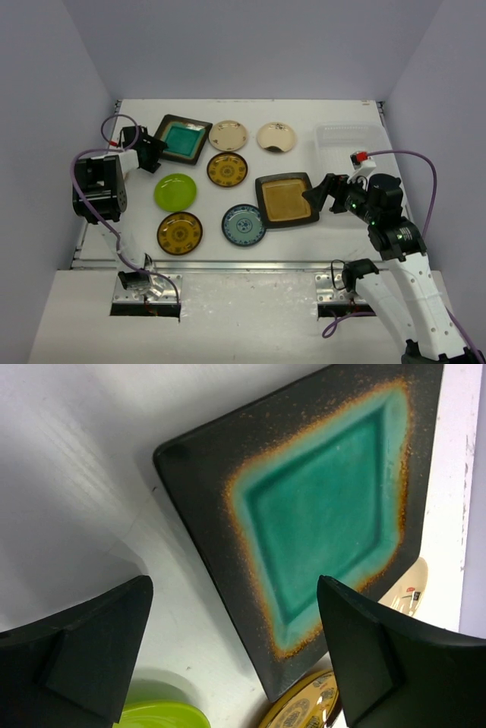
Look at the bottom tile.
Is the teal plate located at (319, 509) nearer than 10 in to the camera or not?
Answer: yes
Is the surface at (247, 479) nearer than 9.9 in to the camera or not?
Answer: yes
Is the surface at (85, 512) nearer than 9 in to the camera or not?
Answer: yes
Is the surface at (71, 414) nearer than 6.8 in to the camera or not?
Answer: yes
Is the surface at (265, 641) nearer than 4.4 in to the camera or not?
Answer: no
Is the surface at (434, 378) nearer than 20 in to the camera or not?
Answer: yes
